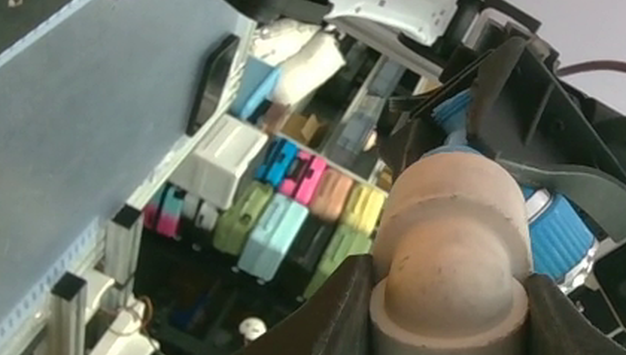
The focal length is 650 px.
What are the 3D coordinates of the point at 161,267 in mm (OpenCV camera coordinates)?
(-995, 615, 4705)

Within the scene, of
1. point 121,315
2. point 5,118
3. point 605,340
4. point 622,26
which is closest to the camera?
point 605,340

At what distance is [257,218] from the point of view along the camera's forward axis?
413.7 centimetres

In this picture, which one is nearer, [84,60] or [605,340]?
[605,340]

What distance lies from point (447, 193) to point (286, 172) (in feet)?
14.058

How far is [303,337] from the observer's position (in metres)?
0.092

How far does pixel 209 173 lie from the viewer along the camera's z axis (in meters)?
3.867

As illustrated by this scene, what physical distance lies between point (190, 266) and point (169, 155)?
376.5cm

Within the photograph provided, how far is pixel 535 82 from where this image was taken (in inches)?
9.79

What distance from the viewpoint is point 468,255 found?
12.0cm

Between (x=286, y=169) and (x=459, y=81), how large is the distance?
416.1 centimetres

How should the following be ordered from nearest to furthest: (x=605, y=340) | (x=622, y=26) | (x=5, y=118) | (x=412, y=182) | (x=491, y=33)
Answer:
1. (x=605, y=340)
2. (x=412, y=182)
3. (x=491, y=33)
4. (x=5, y=118)
5. (x=622, y=26)

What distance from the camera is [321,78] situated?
446.2 centimetres

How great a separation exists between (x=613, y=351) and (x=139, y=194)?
2.801 feet

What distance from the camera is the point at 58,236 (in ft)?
2.336

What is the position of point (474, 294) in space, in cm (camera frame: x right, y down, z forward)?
(3.0, 2.2, 11.6)

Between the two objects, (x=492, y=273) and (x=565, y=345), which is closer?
(x=565, y=345)

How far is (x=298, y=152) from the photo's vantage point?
440.8 centimetres

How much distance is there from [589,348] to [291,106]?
433.2cm

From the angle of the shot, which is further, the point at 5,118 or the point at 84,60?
the point at 84,60

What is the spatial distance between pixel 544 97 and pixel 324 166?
163.67 inches

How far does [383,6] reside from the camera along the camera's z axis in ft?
1.727

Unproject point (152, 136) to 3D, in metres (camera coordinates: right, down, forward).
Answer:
(-0.183, -0.049, 0.815)
